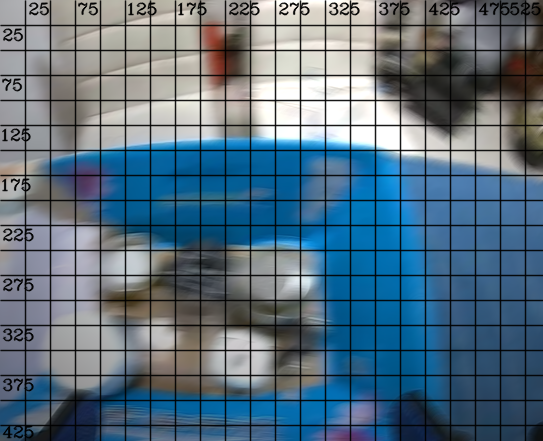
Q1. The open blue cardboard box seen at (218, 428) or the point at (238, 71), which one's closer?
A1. The open blue cardboard box seen at (218, 428)

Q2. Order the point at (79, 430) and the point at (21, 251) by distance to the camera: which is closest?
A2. The point at (79, 430)

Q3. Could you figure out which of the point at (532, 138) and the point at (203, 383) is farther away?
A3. The point at (532, 138)

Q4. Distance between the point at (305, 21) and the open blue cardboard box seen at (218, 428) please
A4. 99.4 centimeters

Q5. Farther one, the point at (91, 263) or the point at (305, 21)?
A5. The point at (305, 21)

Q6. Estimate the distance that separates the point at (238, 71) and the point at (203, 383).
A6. 173.5 centimeters

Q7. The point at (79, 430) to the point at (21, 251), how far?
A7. 25.6 centimeters

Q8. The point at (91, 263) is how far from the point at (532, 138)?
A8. 182.8 centimeters

